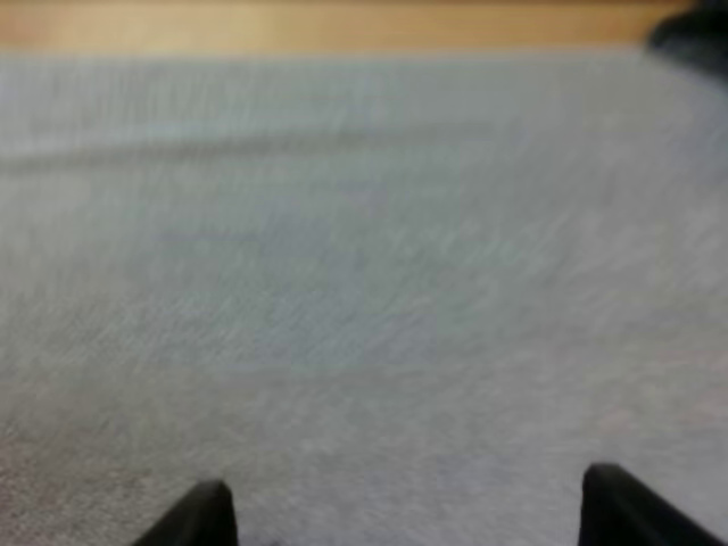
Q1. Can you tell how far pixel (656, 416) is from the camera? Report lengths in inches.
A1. 16 in

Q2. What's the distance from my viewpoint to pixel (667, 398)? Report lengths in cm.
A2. 41 cm

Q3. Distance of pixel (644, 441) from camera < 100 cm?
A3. yes

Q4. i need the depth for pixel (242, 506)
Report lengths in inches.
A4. 14 in

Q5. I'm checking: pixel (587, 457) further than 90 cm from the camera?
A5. no

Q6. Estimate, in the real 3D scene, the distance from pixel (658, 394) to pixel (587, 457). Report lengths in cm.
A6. 6 cm

